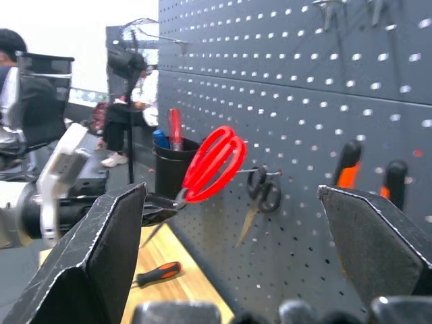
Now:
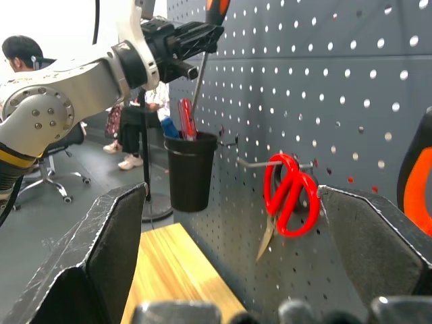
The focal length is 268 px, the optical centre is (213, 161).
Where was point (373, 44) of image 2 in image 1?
[324, 81]
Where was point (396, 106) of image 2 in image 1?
[338, 131]
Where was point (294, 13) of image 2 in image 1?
[267, 46]
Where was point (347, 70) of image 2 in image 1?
[305, 99]
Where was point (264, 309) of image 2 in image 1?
[238, 297]
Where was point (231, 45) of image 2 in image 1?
[214, 65]
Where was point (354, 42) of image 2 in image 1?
[310, 77]
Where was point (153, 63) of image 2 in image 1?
moved
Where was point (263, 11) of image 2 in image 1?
[243, 39]
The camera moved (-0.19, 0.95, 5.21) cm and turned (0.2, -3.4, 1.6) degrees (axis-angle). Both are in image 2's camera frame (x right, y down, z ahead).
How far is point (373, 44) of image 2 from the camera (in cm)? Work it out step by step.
Match in image 1: (324, 81)
Lens distortion: small
Without the rotation = (324, 81) rotated by (-0.2, 3.4, -1.6) degrees = (341, 77)
Shift in y = 77 - 44 = 33 px
Pixels from centre = 77 - 161 = -84 px
Depth = (focal length * move down - pixels from centre * move ahead) / shift = (268 * 0.95 - (-84) * 5.21) / 33 = (254.6 - (-437.64)) / 33 = 692.24 / 33 = 21.0 cm
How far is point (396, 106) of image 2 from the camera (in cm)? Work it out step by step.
Match in image 1: (338, 131)
Lens distortion: small
Without the rotation = (338, 131) rotated by (-0.2, 3.4, -1.6) degrees = (357, 127)
Shift in x = 357 - 396 = -39 px
Pixels from centre = 357 - 213 = 144 px
Depth = (focal length * move right - pixels from centre * move ahead) / shift = (268 * (-0.19) - 144 * 5.21) / (-39) = (-50.92 - 750.24) / (-39) = -801.16 / (-39) = 20.5 cm
